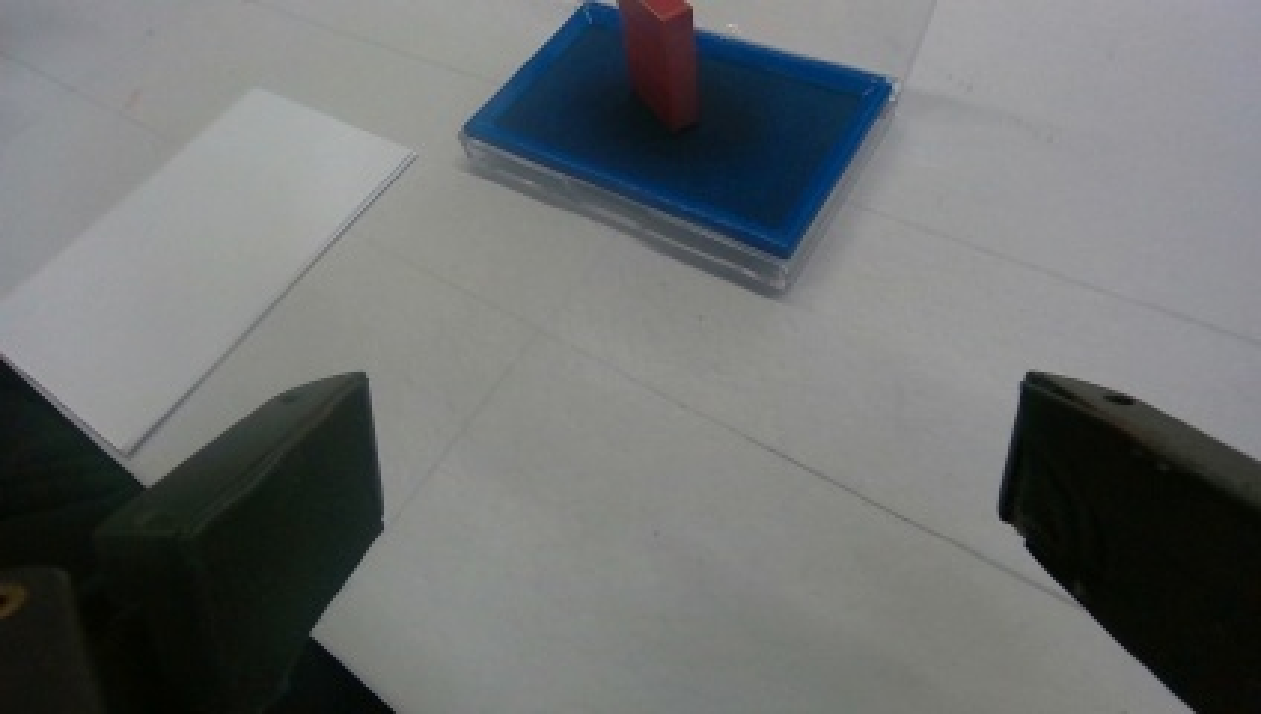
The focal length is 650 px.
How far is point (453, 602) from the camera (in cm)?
17.3
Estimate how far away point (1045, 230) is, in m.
0.20
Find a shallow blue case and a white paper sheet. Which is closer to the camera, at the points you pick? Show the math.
Shallow blue case: pixel (739, 177), depth ≈ 21.1 cm
White paper sheet: pixel (123, 319), depth ≈ 24.0 cm
Comparison: 21.1 < 24.0
Closer to the camera: shallow blue case
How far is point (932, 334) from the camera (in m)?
0.19
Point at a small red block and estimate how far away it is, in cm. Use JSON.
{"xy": [658, 31], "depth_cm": 19.2}
